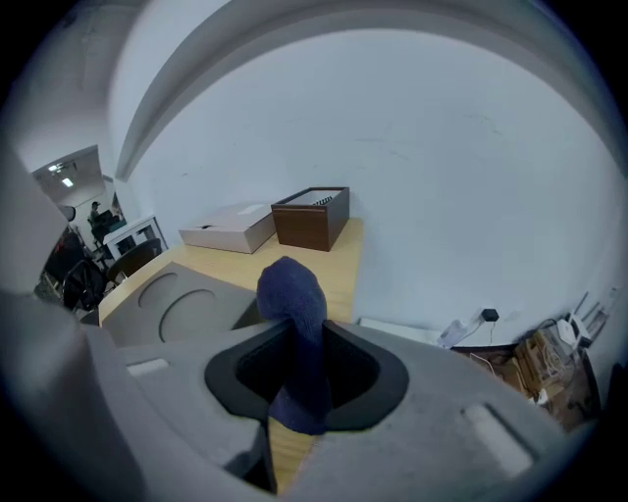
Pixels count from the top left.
the cloth z-depth ... 10 cm
distance camera to the spot at [318, 262] ... 28 cm
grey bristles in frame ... false
